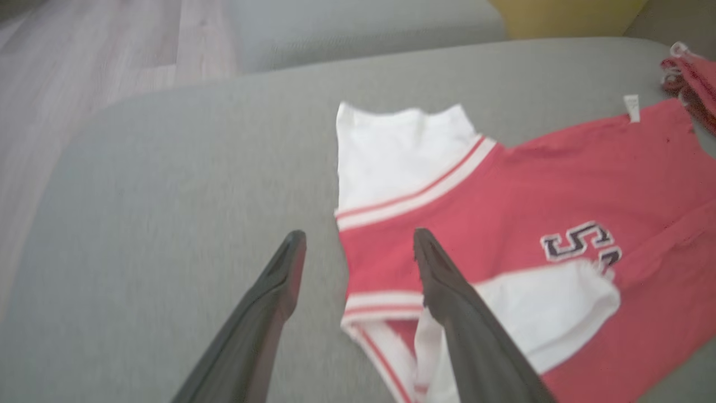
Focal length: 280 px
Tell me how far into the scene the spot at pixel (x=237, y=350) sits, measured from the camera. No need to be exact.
Relative to the camera, the spot at pixel (x=237, y=350) sits at a depth of 6 cm.

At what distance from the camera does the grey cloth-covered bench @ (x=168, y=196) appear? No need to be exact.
Along the camera's viewing axis, the grey cloth-covered bench @ (x=168, y=196) is 22 cm out.

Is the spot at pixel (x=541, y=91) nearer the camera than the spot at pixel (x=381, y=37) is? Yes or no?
Yes.

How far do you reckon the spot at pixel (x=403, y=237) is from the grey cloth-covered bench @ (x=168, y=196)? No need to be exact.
The direct distance between the spot at pixel (x=403, y=237) and the grey cloth-covered bench @ (x=168, y=196) works out to 19 cm.

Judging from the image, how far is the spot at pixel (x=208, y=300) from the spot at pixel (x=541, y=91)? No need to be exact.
The spot at pixel (x=208, y=300) and the spot at pixel (x=541, y=91) sit about 39 cm from each other.

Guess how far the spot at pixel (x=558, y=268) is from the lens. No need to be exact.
Relative to the camera, the spot at pixel (x=558, y=268) sits at a depth of 19 cm.

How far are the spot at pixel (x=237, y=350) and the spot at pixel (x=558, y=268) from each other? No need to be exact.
A string stretched from the spot at pixel (x=237, y=350) to the spot at pixel (x=558, y=268) would measure 22 cm.

